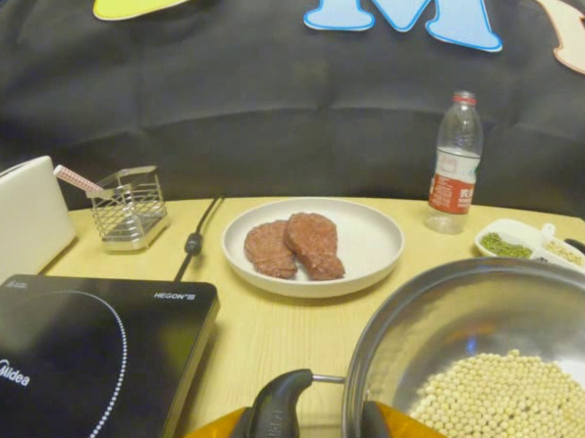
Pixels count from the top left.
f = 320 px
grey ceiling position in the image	No grey ceiling visible.
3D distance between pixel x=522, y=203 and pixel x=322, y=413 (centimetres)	60.4
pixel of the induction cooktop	x=58, y=379
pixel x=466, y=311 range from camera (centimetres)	20.4
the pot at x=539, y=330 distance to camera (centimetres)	19.4
